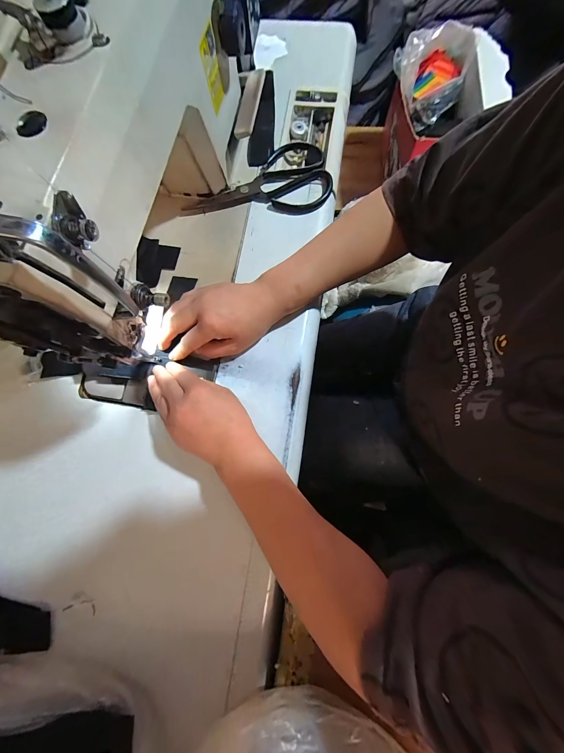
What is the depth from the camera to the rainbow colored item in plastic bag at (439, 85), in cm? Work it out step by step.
Edges: (453, 21), (418, 134)
True span across the line of sight ≈ 25.7 cm
Span in pixels = √((453 − 418)² + (134 − 21)²) = 118 px
Focal length ≈ 280 px
Distance from the camera = focal length × true span ÷ span in pixels = 280 × 25.7 ÷ 118 = 61.0 cm
